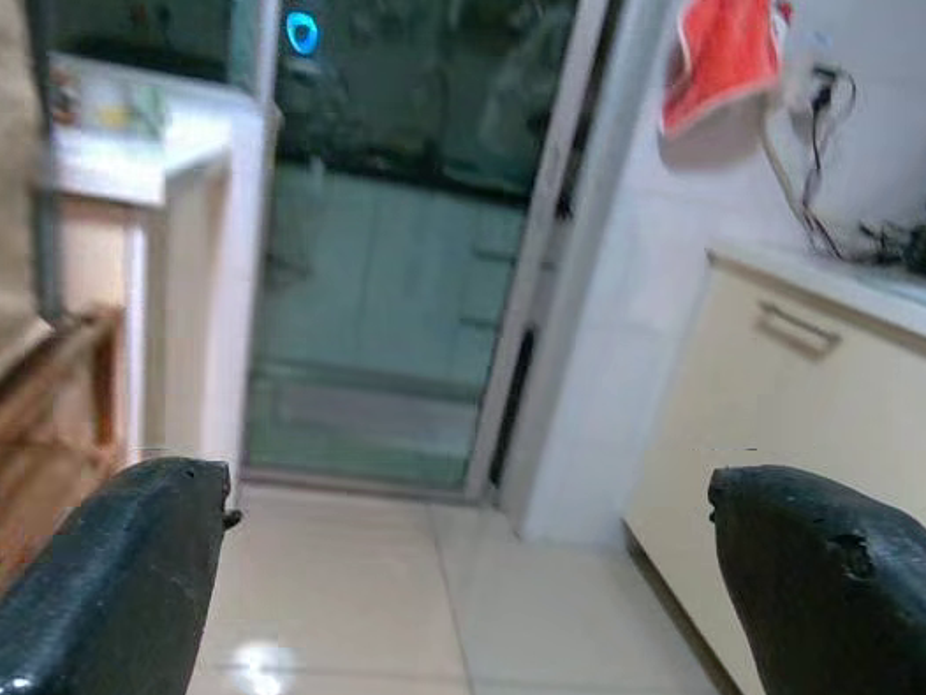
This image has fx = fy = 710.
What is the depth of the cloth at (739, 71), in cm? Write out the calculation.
True span ≈ 15.1 cm
Opposite edges: (681, 62), (778, 78)
Span in pixels = √((778 - 681)² + (78 - 62)²) = 98 px
Depth = focal length × true span / span in pixels = 710 × 15.1 / 98 = 109.4 cm
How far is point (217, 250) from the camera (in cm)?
122.1
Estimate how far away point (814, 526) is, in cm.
7.8
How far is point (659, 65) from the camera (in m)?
1.18
